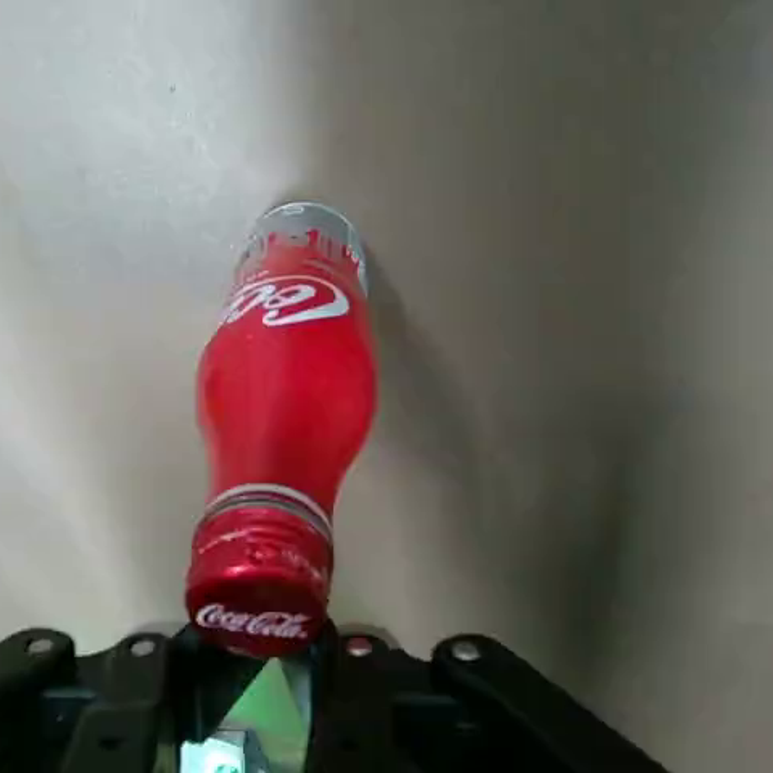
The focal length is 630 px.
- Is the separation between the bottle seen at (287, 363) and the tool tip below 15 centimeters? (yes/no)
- Yes.
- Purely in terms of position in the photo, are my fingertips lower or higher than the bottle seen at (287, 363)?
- Lower.
